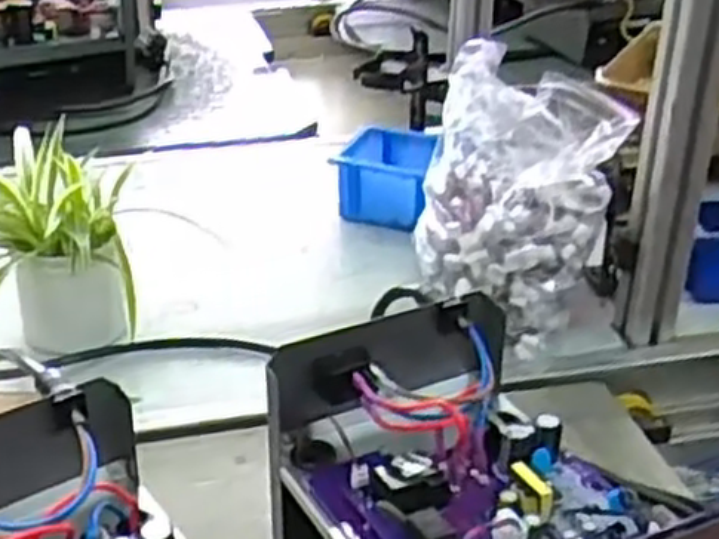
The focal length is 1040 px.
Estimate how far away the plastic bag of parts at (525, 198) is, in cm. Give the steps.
Endpoints: (594, 85), (513, 354)
True size ≈ 24.1 cm
Size in pixels = √((594 - 513)² + (354 - 85)²) = 281 px
Distance = focal length · true size / size in pixels = 1040 · 24.1 / 281 = 89.2 cm
